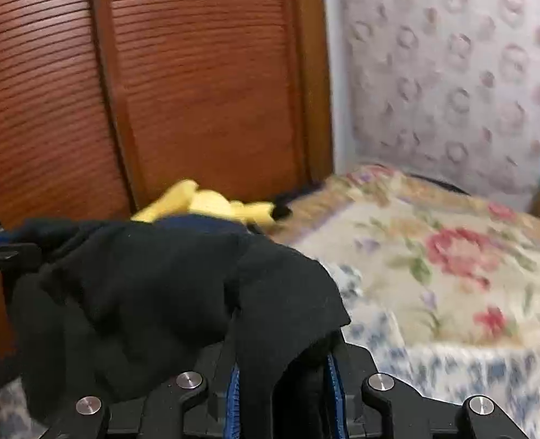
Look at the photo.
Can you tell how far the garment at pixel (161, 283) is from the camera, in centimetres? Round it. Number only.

14

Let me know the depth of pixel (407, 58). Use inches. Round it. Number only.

68

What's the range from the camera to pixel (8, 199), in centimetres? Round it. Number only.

66

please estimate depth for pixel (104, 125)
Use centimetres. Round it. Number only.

81

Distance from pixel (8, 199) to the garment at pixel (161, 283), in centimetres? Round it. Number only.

81

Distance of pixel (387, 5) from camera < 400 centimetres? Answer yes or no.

Yes.

